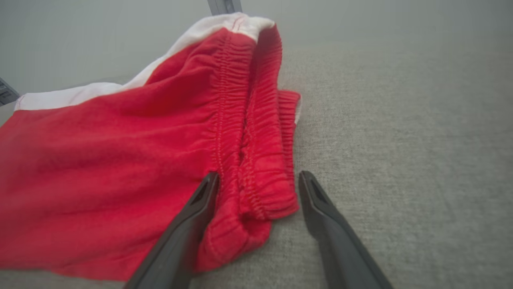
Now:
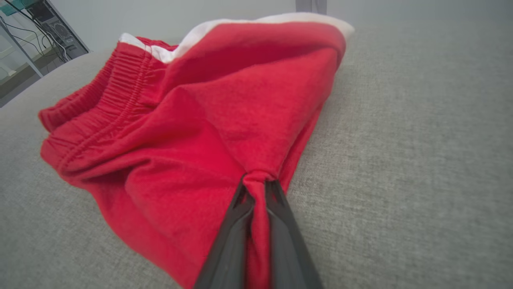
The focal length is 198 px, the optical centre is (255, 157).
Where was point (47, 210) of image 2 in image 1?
out of view
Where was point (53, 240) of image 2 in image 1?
out of view
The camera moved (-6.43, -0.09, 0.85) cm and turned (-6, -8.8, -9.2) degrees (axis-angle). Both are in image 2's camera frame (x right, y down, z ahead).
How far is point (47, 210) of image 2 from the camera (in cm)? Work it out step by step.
Same point in image 1: out of view, so can't triangulate
Estimated depth: about 14.8 cm
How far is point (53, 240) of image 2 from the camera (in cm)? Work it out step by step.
Same point in image 1: out of view, so can't triangulate
Estimated depth: about 12.8 cm
